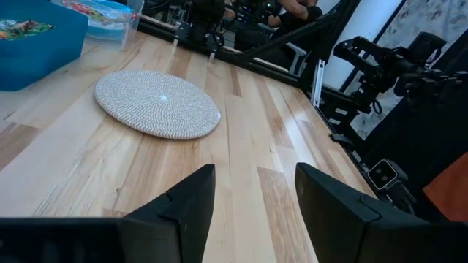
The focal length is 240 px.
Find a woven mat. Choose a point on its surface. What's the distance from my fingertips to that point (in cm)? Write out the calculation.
Where the fingertips would meet: at (257, 175), depth ≈ 11.0 cm
Woven mat: at (158, 104), depth ≈ 37.1 cm
Forward = object depth − fingertip depth = 37.1 − 11.0 = 26.1 cm
Right of the fingertips ≈ -13.2 cm
Down from the fingertips ≈ -6.6 cm
Distance = √(forward² + right² + down²) = √(26.1² + (-13.2)² + (-6.6)²) = 30.0 cm
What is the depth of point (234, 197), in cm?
28.5
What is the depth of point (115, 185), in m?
0.23
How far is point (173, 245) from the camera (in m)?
0.06
